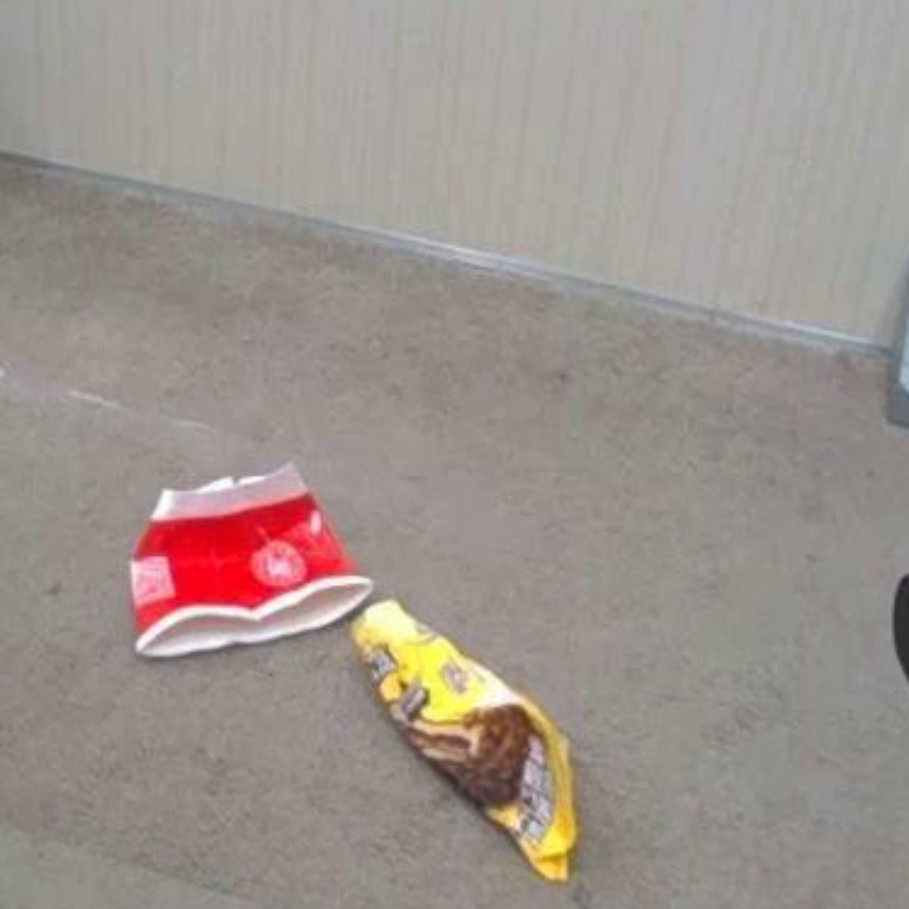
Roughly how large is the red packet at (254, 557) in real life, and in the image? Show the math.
Real size ~ 15.2 cm
Endpoints: (130, 583), (338, 541)
Apparent size = sqrt((338 - 130)**2 + (583 - 541)**2) = 212 px
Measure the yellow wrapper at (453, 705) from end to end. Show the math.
Real size ~ 18.8 cm
Endpoints: (363, 614), (574, 826)
Apparent size = sqrt((574 - 363)**2 + (826 - 614)**2) = 299 px
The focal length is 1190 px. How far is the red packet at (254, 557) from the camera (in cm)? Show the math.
Distance = focal length * real size / apparent size = 1190 * 15.2 / 212 = 85.3 cm
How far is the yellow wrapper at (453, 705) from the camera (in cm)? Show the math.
Distance = focal length * real size / apparent size = 1190 * 18.8 / 299 = 74.8 cm
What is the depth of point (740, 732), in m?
0.804
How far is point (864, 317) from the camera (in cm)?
126.6
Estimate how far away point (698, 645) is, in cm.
86.7
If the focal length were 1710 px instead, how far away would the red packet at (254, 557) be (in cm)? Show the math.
Distance = focal length * real size / apparent size = 1710 * 15.2 / 212 = 122.6 cm
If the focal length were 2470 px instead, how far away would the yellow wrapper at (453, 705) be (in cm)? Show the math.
Distance = focal length * real size / apparent size = 2470 * 18.8 / 299 = 155.3 cm
